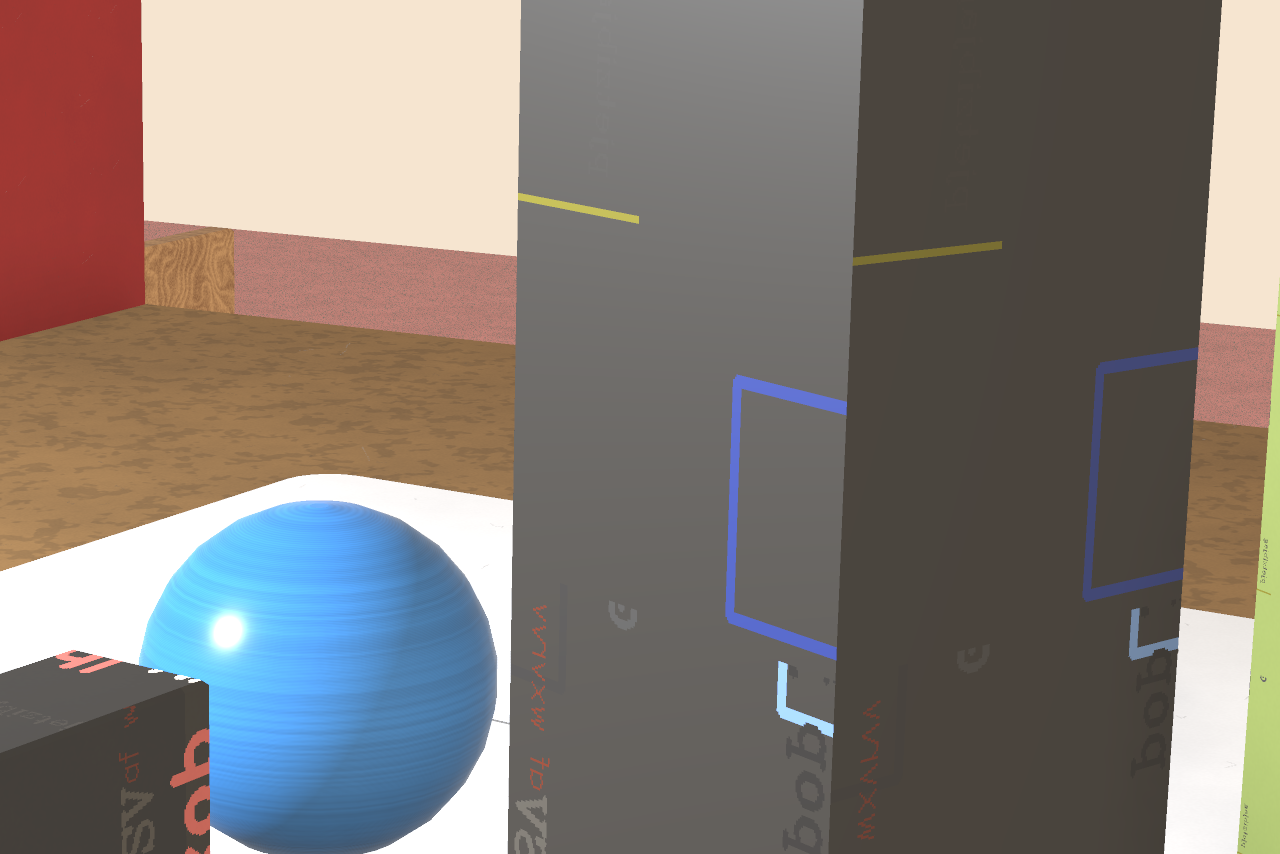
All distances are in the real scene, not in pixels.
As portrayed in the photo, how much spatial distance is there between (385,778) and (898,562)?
0.637ft

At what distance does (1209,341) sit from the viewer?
4863 mm

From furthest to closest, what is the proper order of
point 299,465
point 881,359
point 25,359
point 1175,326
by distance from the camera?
point 25,359, point 299,465, point 1175,326, point 881,359

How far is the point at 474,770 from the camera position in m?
0.613

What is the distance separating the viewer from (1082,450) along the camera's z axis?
380 mm

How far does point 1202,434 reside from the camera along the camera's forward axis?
0.975 metres

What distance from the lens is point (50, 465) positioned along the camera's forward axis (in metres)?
0.888

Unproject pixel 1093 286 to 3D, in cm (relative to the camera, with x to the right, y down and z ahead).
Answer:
(6.0, -1.9, 37.5)

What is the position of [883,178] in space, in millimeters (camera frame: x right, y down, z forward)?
(30, -30, 347)

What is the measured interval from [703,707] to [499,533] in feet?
1.437

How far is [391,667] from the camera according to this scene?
1.729ft

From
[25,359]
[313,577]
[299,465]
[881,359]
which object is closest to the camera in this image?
[881,359]

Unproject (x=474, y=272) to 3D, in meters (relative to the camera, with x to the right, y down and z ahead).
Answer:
(-0.315, -0.294, 5.385)

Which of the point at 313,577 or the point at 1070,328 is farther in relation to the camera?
the point at 313,577

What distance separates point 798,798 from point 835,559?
3.3 centimetres

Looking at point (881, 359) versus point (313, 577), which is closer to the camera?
point (881, 359)

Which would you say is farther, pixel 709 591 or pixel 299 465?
pixel 299 465

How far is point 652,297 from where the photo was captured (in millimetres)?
376

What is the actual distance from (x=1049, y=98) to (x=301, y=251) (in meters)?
5.278

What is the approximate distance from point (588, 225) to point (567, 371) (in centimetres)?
2.1

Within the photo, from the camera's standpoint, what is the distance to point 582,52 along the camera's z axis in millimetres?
381

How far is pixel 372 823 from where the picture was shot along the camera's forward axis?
0.537 metres
